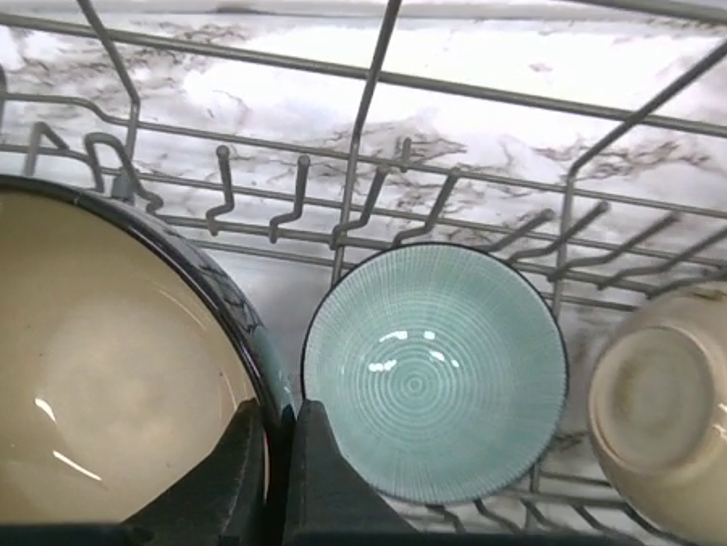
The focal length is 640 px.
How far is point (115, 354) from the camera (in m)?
0.16
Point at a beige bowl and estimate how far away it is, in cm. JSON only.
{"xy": [708, 383], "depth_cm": 22.0}
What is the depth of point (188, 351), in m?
0.16
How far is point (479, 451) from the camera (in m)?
0.27
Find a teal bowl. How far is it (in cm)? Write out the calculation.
Position in the image: (435, 356)
Edge pixels: (366, 262), (512, 481)
Apparent size = √((512 − 366)² + (481 − 262)²) = 263 px
True size ≈ 11.1 cm
Depth = focal length × true size ÷ apparent size = 640 × 11.1 ÷ 263 = 27.0 cm
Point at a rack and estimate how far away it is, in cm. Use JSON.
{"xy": [593, 270], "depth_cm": 35.3}
